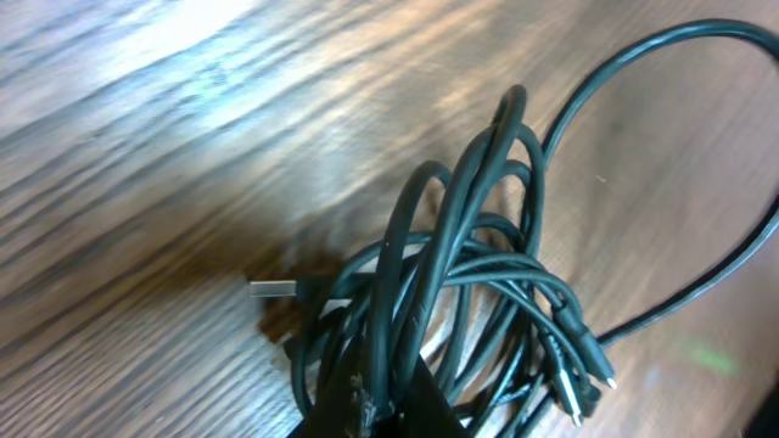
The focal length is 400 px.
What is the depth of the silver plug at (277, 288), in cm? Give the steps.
Actual size: about 1.5 cm
Edges: (248, 288), (296, 288)
Size in pixels = 296 - 248 = 48 px
Distance = focal length * actual size / size in pixels = 400 * 1.5 / 48 = 12.5 cm
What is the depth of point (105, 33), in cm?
10.1
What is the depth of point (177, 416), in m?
0.117
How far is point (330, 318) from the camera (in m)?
0.126
